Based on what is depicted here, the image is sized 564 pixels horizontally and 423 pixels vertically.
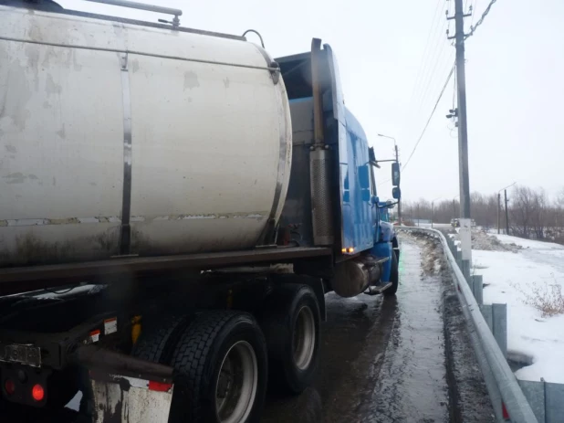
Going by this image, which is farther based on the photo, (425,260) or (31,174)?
(425,260)

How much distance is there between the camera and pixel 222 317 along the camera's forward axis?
3279 millimetres

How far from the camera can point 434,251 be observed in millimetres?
18141

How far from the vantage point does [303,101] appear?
211 inches

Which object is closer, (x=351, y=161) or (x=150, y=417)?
(x=150, y=417)

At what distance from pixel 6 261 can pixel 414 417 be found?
343cm

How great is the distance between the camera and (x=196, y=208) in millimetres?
3227

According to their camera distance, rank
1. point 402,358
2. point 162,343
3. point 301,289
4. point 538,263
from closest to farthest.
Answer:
point 162,343 < point 301,289 < point 402,358 < point 538,263

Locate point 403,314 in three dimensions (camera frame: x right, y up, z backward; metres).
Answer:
(2.17, -1.83, -7.74)

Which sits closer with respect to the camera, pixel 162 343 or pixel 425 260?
pixel 162 343

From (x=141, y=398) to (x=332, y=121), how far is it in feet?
11.7

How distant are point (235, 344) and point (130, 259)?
3.62 feet

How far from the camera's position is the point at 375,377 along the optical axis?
4.79m

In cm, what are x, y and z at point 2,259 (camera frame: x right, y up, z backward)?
(-162, -28, -252)

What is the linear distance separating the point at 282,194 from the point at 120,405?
6.87ft

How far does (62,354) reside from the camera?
253cm

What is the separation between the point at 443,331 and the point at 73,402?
508cm

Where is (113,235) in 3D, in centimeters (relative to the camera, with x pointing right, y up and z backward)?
(-111, -16, -288)

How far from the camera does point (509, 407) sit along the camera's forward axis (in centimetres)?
231

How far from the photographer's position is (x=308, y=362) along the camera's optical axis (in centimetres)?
471

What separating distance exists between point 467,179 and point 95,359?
1167 centimetres

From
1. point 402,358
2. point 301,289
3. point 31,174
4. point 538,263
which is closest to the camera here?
point 31,174

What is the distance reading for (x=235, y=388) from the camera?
11.7 ft
